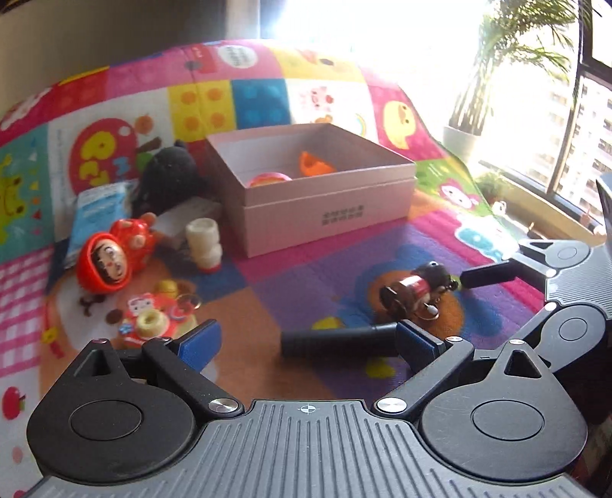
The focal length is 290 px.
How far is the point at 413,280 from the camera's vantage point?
7.96 inches

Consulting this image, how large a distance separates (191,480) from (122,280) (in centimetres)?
21.3

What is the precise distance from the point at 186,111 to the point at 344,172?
0.27 metres

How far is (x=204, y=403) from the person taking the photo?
0.202 feet

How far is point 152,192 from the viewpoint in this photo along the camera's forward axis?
27.9 cm

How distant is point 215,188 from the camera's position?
32.6 centimetres

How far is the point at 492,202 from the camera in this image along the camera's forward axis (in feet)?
5.00

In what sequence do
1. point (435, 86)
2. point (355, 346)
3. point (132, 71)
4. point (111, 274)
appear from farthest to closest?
1. point (435, 86)
2. point (132, 71)
3. point (111, 274)
4. point (355, 346)

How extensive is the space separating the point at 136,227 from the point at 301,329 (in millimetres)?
166

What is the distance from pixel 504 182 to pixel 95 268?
1986 mm

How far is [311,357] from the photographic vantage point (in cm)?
17.3

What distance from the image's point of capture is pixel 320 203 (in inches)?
10.03

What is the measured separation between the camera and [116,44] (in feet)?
2.34

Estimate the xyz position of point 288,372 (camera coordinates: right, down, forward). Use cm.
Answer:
(-1.1, 7.4, 16.8)

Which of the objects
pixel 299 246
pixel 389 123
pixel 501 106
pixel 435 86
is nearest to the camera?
pixel 299 246

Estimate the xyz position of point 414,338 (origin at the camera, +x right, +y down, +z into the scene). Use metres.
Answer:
(0.045, 0.035, 0.109)

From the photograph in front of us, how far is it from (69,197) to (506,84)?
2.15 meters

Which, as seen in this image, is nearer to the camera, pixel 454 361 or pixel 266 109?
pixel 454 361

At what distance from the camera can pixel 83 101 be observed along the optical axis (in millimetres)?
281

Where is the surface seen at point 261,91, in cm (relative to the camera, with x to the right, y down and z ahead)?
(-7.5, -26.6, 41.4)

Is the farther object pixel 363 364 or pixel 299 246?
pixel 299 246

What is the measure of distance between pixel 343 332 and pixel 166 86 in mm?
415
